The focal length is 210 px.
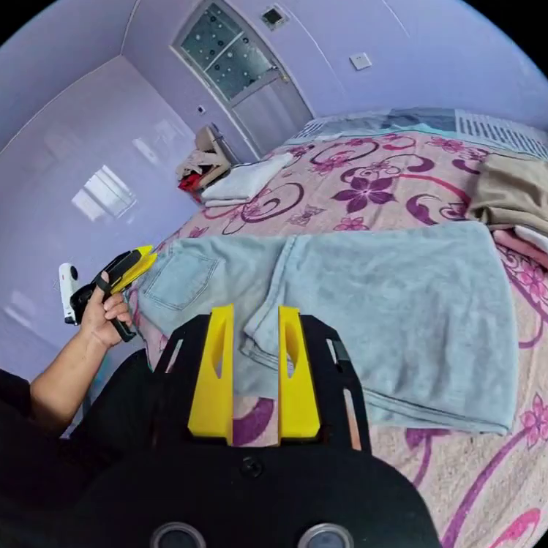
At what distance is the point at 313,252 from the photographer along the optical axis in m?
0.331

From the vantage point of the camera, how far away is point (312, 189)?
1.684 ft

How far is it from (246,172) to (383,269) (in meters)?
0.652

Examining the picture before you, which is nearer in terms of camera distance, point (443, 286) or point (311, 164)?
point (443, 286)

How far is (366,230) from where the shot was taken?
319mm

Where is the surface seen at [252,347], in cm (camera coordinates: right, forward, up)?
(-2.9, 26.1, -9.6)

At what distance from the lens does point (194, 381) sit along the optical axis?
0.219ft

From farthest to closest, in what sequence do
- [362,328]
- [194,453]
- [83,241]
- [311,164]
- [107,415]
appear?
[83,241] → [311,164] → [107,415] → [362,328] → [194,453]

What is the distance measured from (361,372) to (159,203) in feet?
8.536

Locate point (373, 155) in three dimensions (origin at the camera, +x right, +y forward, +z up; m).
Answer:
(0.282, 0.514, 0.344)

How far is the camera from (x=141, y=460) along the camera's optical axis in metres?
0.033

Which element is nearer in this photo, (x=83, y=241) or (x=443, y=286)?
(x=443, y=286)

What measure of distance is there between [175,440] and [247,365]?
0.711 feet

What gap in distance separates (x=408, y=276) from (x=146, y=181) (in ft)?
8.546

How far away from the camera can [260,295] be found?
327mm

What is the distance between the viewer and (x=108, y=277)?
293mm

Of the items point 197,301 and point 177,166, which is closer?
point 197,301

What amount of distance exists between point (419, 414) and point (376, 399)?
4.7cm

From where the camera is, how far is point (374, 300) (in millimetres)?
242

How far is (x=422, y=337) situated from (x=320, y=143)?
868mm

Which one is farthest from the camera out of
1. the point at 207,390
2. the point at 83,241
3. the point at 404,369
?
the point at 83,241

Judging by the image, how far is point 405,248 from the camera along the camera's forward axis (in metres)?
0.269

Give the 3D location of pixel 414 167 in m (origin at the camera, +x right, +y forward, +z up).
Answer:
(0.322, 0.393, 0.256)
